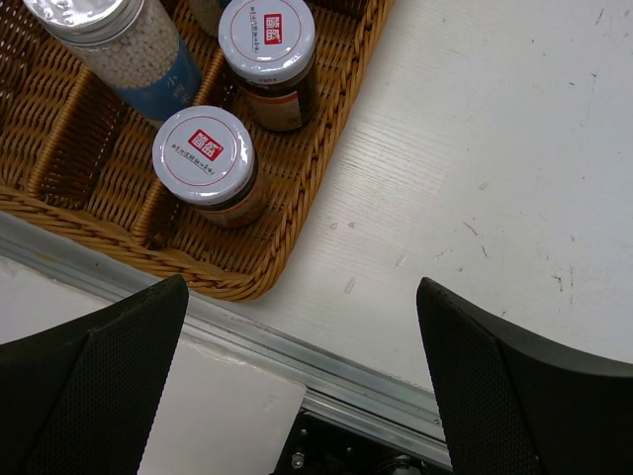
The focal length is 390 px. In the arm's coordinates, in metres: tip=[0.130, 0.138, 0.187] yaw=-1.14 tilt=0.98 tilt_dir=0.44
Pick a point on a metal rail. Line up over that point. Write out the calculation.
Metal rail: at (390, 387)
Spot straight below the gripper: (314, 282)
Gap right in the image ≈ 0.064 m
Gap up in the image ≈ -0.087 m
Image right, in the arm's axes = (cos(yaw), sin(yaw)) = (cos(-1.14), sin(-1.14)) = (0.418, -0.909)
Image up, in the arm's axes = (-sin(yaw), cos(yaw)) = (0.909, 0.418)
Move = gap right · image right + gap up · image up = 0.064 · (0.418, -0.909) + (-0.087) · (0.909, 0.418) = (-0.052, -0.095) m
New position = tip + move = (0.130, 0.138) + (-0.052, -0.095) = (0.078, 0.043) m
Distance to move = √((-0.052)² + (-0.095)²) = 0.108 m
Lined up already (within 0.02 m)? 0.108 ≥ 0.02, so no
